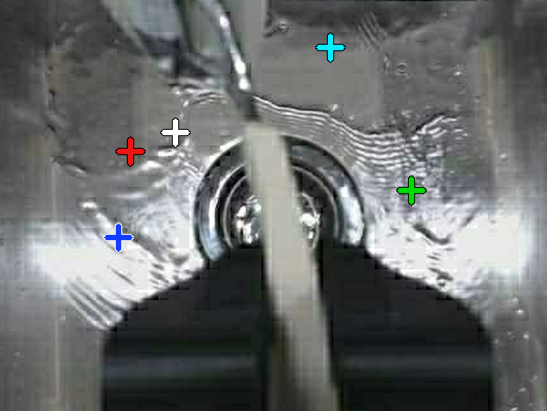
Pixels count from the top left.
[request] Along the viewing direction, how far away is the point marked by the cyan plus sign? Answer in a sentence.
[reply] The distance between the camera and the point marked by the cyan plus sign comes out to 53.1 centimetres.
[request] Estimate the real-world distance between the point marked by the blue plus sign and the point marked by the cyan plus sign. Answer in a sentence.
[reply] In the real scene, the point marked by the blue plus sign and the point marked by the cyan plus sign are separated by 18.2 centimetres, point to point.
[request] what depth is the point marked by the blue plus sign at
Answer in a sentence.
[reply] The distance between the lens and the point marked by the blue plus sign is 55.6 centimetres.
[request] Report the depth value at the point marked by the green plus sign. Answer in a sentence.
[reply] The point marked by the green plus sign sits 54.0 centimetres from the camera.
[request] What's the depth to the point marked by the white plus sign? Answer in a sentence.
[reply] From the lens, the point marked by the white plus sign is about 51.9 centimetres away.
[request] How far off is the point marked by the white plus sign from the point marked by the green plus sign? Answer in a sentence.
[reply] Between the point marked by the green plus sign and the point marked by the white plus sign, the distance is 15.2 centimetres.
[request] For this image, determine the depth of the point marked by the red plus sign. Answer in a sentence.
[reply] In camera coordinates, the point marked by the red plus sign has a depth of 51.4 centimetres.
